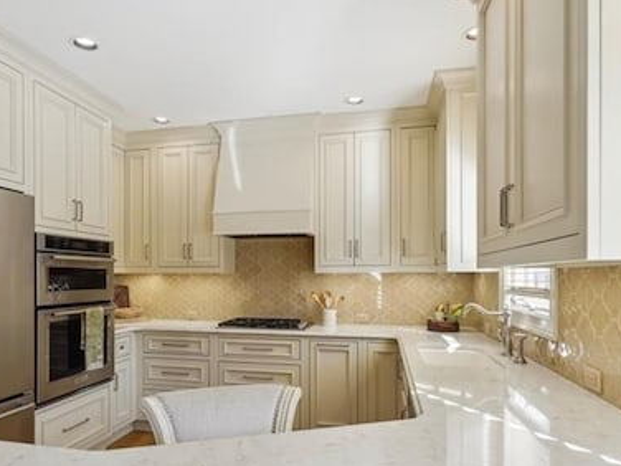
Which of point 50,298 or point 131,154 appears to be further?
point 131,154

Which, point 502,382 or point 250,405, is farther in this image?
point 502,382

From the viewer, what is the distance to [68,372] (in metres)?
2.41

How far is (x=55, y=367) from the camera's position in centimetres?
230

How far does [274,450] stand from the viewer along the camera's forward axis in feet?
3.02

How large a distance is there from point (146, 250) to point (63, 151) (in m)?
1.32

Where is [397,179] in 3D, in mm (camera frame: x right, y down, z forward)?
(648, -398, 3384)

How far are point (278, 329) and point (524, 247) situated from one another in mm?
2337

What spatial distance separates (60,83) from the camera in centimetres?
253

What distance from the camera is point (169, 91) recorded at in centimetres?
290

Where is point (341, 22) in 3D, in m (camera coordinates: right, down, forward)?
(0.13, -1.01, 2.17)

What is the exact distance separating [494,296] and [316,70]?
185 centimetres

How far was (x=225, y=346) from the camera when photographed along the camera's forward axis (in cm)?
322

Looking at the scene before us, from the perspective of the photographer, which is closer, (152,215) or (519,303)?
(519,303)

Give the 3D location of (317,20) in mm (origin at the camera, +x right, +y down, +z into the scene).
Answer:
(20, -1011, 2147)

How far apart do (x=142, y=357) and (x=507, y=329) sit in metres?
2.71

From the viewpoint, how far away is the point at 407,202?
3.36m

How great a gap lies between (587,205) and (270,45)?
1.94 m

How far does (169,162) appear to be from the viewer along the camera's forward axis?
3.73 m

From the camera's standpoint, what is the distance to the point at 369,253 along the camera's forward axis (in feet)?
11.1

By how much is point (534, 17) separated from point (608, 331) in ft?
3.25

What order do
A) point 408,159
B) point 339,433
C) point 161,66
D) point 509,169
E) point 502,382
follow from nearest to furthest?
1. point 339,433
2. point 509,169
3. point 502,382
4. point 161,66
5. point 408,159

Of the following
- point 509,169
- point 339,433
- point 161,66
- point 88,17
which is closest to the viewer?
point 339,433
